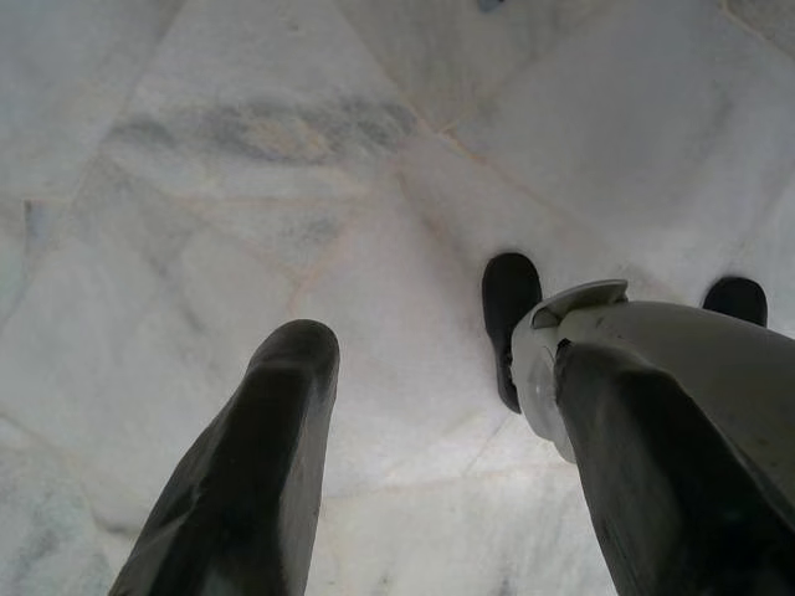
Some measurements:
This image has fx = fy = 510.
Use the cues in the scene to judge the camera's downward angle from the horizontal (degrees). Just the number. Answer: 82
